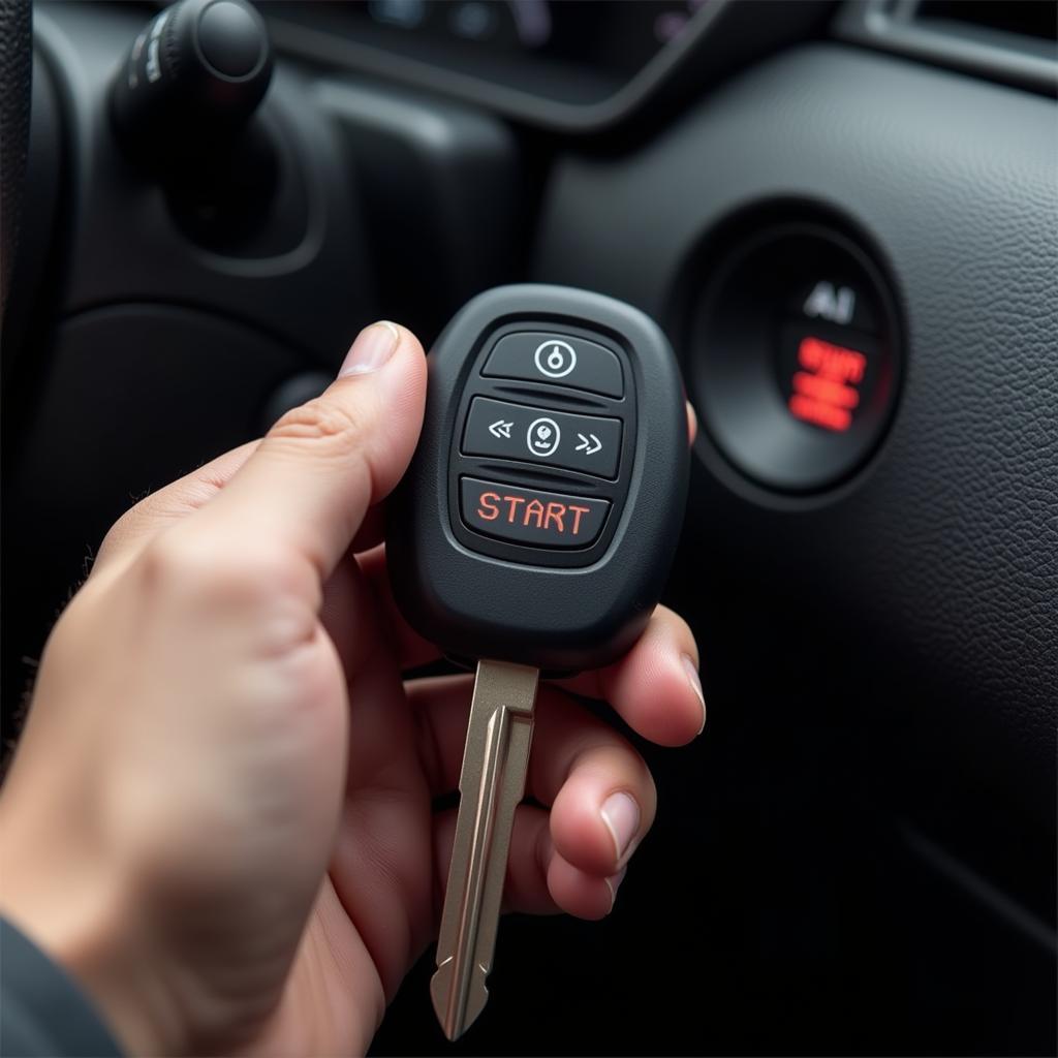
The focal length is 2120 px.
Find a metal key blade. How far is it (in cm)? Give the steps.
Position in the image: (484, 839)
Edges: (452, 1039), (509, 664)
Span in the image = √((509 − 452)² + (1039 − 664)²) = 379 px
Actual span ≈ 5.3 cm
Distance = focal length × actual span / span in the image = 2120 × 5.3 / 379 = 29.6 cm
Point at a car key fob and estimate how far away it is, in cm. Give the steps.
Position in the image: (529, 550)
Edges: (449, 1037), (577, 291)
Span in the image = √((577 − 449)² + (1037 − 291)²) = 757 px
Actual span ≈ 10.8 cm
Distance = focal length × actual span / span in the image = 2120 × 10.8 / 757 = 30.2 cm
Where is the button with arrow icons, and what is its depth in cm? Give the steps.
Position in the image: (542, 437)
Edges: (467, 423), (619, 449)
Span in the image = √((619 − 467)² + (449 − 423)²) = 154 px
Actual span ≈ 2.2 cm
Distance = focal length × actual span / span in the image = 2120 × 2.2 / 154 = 30.3 cm
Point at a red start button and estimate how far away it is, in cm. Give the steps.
Position in the image: (530, 515)
Edges: (460, 502), (602, 526)
Span in the image = √((602 − 460)² + (526 − 502)²) = 144 px
Actual span ≈ 2.0 cm
Distance = focal length × actual span / span in the image = 2120 × 2.0 / 144 = 29.4 cm
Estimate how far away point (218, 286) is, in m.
0.371
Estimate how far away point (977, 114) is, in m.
0.345
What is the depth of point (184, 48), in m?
0.334
